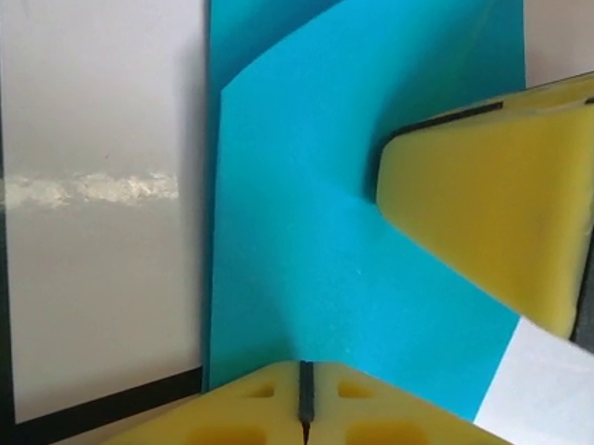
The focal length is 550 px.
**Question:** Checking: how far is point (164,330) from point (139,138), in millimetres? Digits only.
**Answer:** 28

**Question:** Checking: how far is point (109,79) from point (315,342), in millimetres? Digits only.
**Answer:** 56

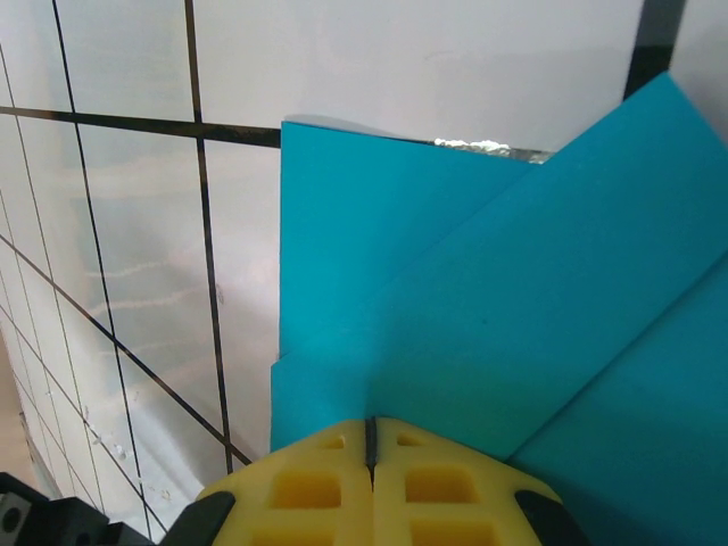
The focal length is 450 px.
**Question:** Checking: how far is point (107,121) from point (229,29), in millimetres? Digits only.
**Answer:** 84

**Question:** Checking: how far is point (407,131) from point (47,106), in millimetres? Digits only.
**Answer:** 203

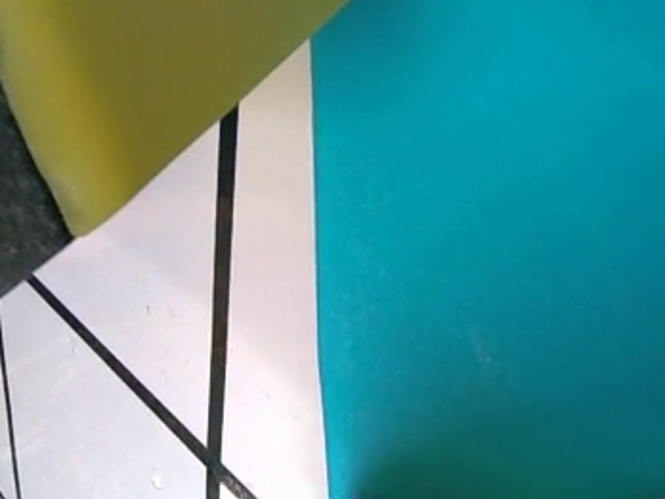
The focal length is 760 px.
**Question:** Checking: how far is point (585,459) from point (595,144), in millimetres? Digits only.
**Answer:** 28

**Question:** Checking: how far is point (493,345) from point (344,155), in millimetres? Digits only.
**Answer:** 26

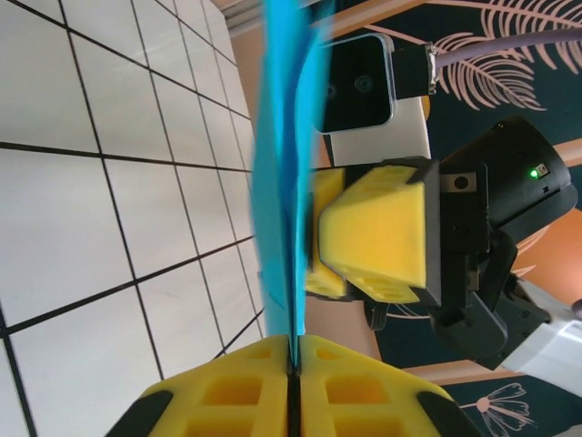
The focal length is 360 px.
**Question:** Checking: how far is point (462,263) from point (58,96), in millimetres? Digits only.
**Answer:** 276

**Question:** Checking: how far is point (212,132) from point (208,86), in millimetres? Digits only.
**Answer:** 78

